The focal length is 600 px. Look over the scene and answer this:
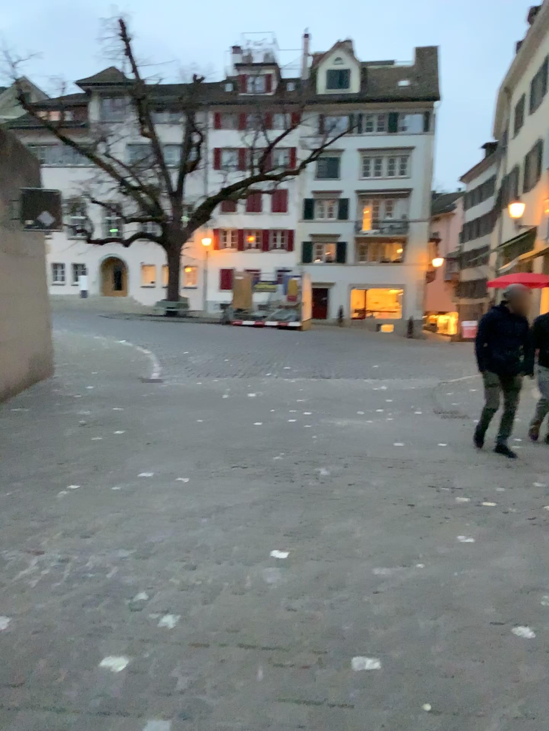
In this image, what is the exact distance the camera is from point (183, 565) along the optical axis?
3.10 m

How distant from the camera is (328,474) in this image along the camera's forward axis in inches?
192

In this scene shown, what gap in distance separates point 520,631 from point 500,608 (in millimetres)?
202

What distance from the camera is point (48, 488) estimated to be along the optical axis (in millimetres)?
4148

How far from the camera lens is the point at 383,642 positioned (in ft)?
8.16

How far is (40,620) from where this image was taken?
2.50 m

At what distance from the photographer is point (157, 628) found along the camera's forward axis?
2486 mm

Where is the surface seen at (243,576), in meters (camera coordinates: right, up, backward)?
(-0.15, -1.10, -3.02)

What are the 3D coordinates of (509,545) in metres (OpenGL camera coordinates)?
(1.42, -1.13, -3.64)

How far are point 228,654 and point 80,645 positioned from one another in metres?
0.58

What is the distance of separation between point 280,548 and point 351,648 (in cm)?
100

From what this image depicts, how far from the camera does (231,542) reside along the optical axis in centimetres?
343

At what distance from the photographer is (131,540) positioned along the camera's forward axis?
3381mm

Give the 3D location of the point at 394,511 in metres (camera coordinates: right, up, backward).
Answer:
(0.83, -1.05, -4.12)

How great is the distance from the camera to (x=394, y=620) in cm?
268

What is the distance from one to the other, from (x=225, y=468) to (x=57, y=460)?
1.33 metres
